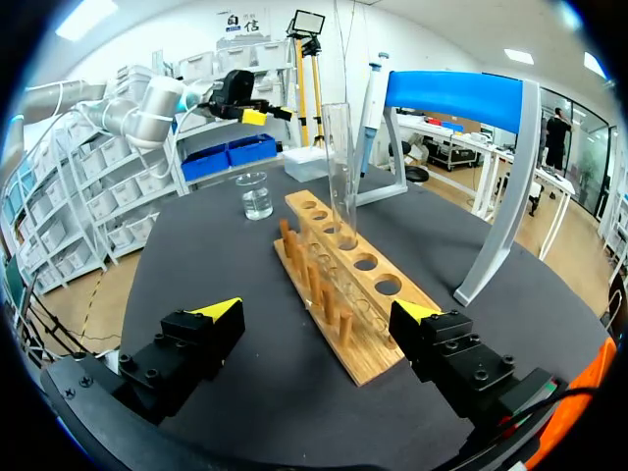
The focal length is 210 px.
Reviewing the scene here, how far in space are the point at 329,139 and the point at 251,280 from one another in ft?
0.726

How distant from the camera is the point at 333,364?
0.567ft

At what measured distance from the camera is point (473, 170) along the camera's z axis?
2.718 meters

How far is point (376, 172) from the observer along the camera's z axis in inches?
22.70

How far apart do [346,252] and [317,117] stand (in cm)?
194.8

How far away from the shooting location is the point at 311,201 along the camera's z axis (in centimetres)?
27.0

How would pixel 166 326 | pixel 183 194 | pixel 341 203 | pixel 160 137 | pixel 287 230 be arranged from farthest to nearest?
pixel 183 194
pixel 160 137
pixel 287 230
pixel 341 203
pixel 166 326

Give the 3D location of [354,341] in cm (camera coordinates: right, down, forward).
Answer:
(3.6, 11.1, 17.9)

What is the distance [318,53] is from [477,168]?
320.5cm

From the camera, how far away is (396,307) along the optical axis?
0.096 metres

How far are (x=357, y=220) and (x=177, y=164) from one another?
1.710 meters

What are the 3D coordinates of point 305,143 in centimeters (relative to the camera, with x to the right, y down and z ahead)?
(-11.0, -75.2, 172.2)

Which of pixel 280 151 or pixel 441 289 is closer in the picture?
pixel 441 289

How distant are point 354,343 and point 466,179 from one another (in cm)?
321.6

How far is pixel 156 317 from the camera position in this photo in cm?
21.5

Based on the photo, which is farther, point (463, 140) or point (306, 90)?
point (306, 90)

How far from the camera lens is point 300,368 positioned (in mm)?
172

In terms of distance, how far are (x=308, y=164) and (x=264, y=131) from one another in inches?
73.77

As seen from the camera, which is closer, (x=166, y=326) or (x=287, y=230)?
(x=166, y=326)

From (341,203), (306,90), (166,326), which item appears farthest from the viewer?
(306,90)

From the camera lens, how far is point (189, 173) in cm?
145.3

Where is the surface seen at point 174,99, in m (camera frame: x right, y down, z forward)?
(-0.326, -0.293, 0.315)

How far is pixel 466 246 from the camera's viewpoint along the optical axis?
0.285 meters
